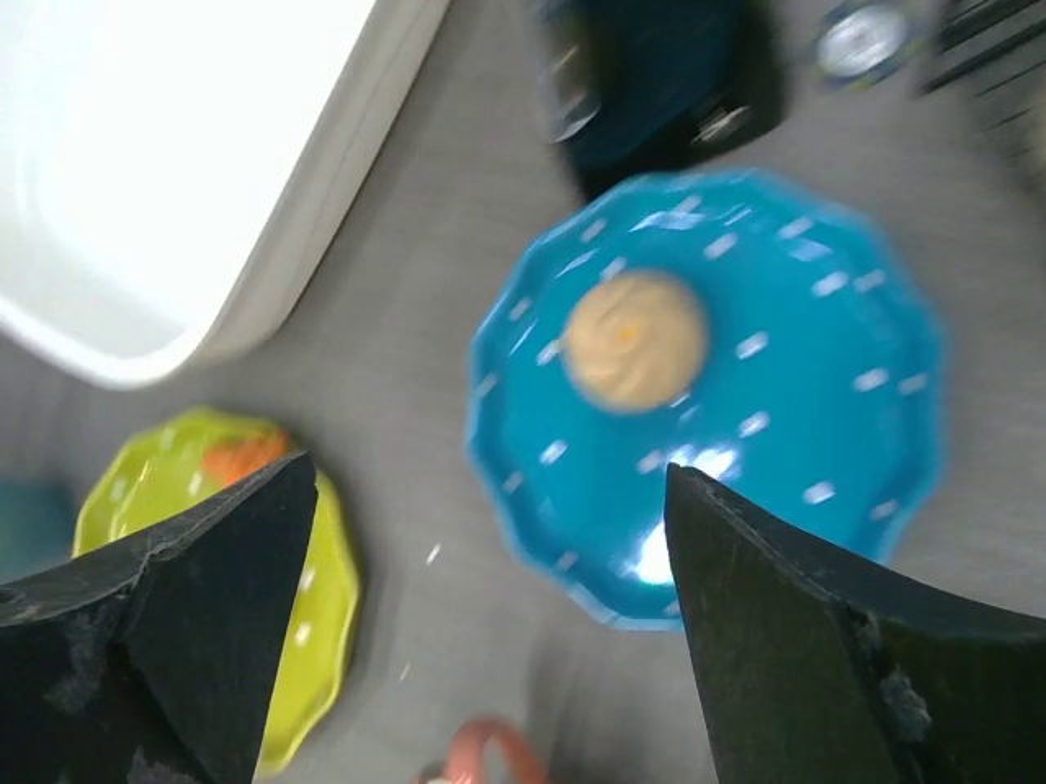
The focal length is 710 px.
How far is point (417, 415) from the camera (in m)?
0.368
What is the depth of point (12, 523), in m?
0.402
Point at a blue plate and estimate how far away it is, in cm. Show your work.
Position in the image: (801, 420)
Opposite edges: (472, 462), (932, 313)
Span in the image = √((932 - 472)² + (462 - 313)²) = 484 px
Physical span ≈ 19.9 cm
Distance from the camera = focal length × physical span / span in the image = 710 × 19.9 / 484 = 29.2 cm
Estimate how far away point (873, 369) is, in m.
0.286
